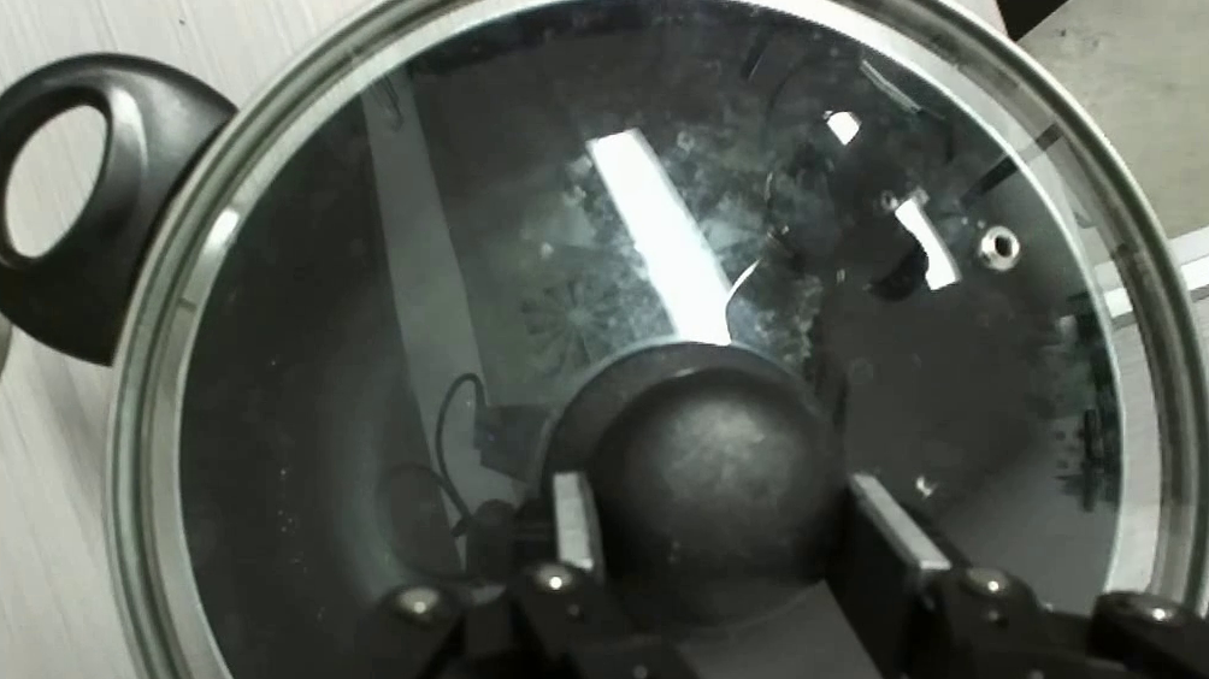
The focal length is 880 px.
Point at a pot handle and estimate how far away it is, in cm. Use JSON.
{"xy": [154, 177], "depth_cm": 23.1}
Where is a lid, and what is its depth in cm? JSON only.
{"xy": [497, 237], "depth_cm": 21.5}
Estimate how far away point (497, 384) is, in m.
0.215
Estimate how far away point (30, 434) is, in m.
0.347
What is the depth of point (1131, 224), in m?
0.217
